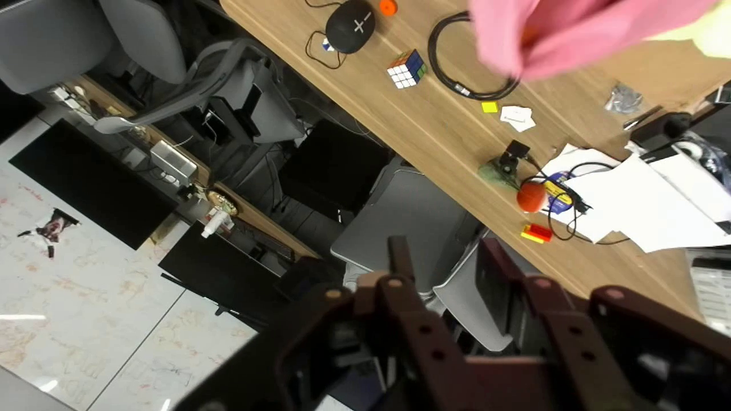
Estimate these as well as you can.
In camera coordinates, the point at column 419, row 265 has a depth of 1.554 meters.
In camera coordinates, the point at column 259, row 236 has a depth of 2.910 meters.
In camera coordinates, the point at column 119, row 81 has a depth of 2.366 meters.
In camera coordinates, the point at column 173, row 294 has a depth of 2.814 meters.
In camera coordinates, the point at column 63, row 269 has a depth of 2.616 meters.
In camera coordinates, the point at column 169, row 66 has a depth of 2.089 meters.
